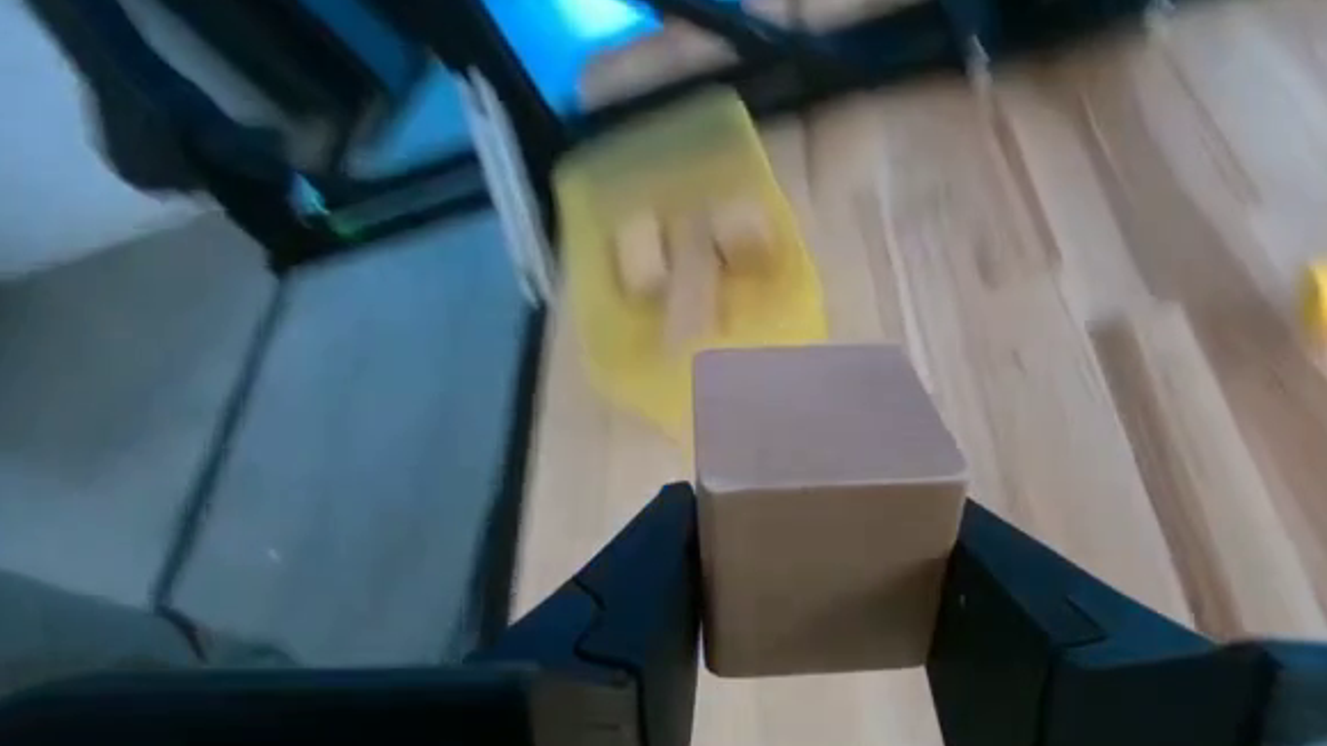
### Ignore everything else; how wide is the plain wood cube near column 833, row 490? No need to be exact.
29 mm

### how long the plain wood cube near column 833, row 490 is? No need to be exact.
43 mm

